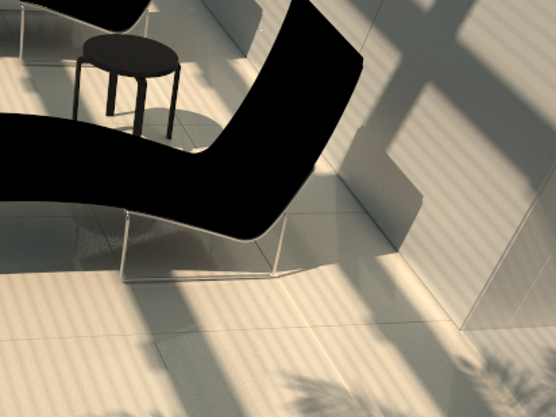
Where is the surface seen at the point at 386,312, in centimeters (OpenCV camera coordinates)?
(56, 52, 622)

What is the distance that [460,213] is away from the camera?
6396mm

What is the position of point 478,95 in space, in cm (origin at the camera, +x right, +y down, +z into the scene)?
(102, -54, 650)

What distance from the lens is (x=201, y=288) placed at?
6101 millimetres

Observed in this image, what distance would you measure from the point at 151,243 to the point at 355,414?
1.64 m

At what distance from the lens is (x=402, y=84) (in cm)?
714

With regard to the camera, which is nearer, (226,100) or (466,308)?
(466,308)

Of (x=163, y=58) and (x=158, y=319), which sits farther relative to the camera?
(x=163, y=58)

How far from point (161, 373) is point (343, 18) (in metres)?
3.24

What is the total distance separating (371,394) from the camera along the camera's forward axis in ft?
18.1

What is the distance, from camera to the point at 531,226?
19.7ft

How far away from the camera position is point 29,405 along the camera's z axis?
16.3 ft

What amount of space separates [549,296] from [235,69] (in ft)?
10.9

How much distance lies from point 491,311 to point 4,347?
2486mm

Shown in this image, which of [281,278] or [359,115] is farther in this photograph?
[359,115]

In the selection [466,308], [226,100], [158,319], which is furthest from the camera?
[226,100]

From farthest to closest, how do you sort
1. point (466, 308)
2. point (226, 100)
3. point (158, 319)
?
point (226, 100), point (466, 308), point (158, 319)

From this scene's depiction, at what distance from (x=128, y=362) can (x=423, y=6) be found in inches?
112

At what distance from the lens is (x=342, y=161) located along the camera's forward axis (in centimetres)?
754

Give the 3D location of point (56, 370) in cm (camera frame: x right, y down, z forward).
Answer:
(-99, 69, 524)

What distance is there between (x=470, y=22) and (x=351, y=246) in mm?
1267

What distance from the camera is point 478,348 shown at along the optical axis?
6065mm

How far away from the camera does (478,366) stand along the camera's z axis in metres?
5.92
